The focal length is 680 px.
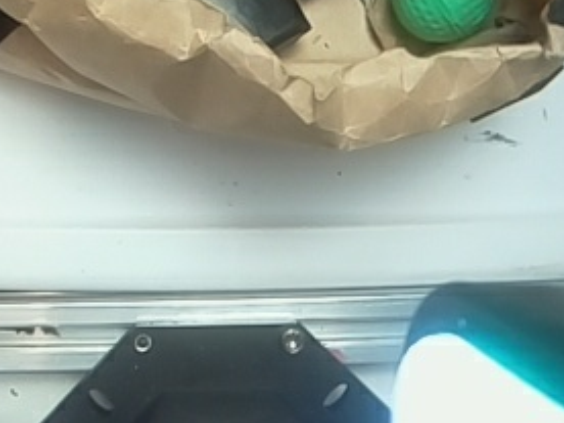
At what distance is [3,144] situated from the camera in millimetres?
272

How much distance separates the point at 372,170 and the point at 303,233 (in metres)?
0.040

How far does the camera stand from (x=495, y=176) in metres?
0.315

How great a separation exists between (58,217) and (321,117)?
5.57 inches

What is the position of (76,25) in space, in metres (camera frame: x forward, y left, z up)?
(0.171, 0.054, 0.049)

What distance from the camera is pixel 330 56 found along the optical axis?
0.296m

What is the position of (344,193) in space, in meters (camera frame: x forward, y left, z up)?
(0.301, -0.027, 0.008)

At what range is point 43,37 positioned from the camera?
0.598 feet

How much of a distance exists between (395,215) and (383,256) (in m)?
0.018

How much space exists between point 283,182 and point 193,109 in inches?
4.10

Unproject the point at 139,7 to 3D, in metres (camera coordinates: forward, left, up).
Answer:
(0.167, 0.035, 0.052)

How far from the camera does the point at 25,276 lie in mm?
276

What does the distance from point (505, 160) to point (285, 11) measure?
0.119 m

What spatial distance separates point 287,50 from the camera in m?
0.294

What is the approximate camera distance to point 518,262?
0.319 m

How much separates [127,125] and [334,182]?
0.091 m

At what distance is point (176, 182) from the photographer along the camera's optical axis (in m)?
0.287

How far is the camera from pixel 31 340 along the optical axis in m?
0.280
